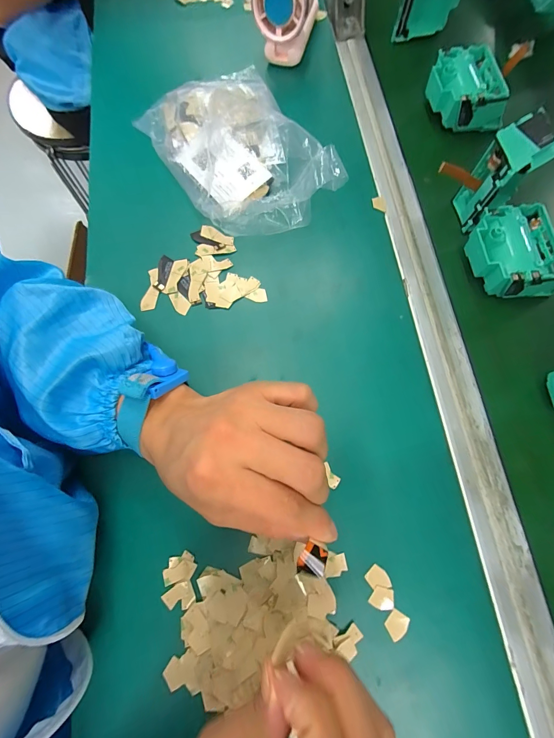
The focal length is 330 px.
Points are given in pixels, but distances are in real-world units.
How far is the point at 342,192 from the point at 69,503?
0.35m

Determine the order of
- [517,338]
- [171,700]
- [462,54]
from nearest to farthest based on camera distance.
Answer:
[171,700]
[517,338]
[462,54]

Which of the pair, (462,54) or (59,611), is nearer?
(59,611)

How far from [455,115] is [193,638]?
538mm

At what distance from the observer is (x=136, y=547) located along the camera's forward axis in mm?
250

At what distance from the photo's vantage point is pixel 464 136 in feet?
1.23

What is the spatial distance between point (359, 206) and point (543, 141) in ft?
0.49

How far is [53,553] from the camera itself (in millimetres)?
188

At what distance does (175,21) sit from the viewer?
1.405 ft

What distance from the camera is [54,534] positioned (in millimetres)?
188

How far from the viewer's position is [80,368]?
20.1cm

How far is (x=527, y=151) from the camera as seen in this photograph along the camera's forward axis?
0.876 feet

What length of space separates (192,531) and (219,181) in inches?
12.82

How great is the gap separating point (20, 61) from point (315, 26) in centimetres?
51.0

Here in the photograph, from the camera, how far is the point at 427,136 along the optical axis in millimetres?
390

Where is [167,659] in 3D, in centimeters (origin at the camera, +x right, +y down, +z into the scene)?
(-7.7, 20.4, 22.9)

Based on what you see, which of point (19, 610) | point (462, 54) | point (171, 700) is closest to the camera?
point (19, 610)

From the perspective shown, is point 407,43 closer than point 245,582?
No

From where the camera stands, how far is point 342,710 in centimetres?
12.8

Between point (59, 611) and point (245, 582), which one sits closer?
point (59, 611)

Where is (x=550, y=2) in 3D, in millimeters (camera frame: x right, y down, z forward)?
(330, -443, 397)

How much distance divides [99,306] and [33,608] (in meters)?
0.18

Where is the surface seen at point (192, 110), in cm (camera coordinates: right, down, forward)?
(-9.1, -27.7, 34.7)
